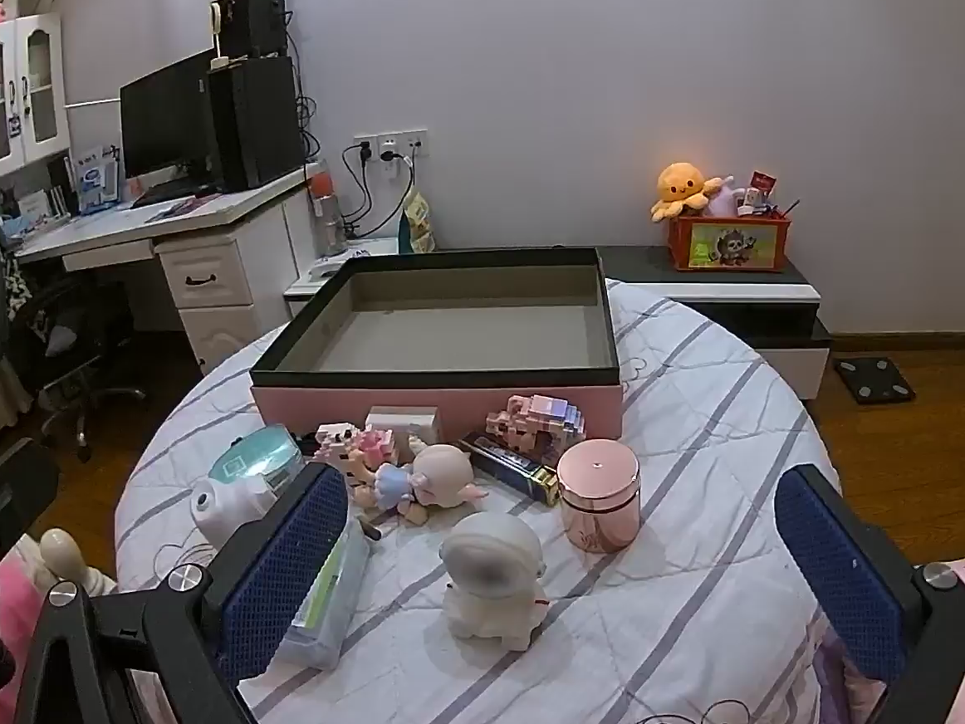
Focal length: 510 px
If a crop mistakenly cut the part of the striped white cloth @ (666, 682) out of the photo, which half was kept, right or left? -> Left.
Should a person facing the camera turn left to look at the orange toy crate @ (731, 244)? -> Yes.
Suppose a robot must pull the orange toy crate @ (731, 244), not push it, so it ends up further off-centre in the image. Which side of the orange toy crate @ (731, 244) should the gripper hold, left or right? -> Right.
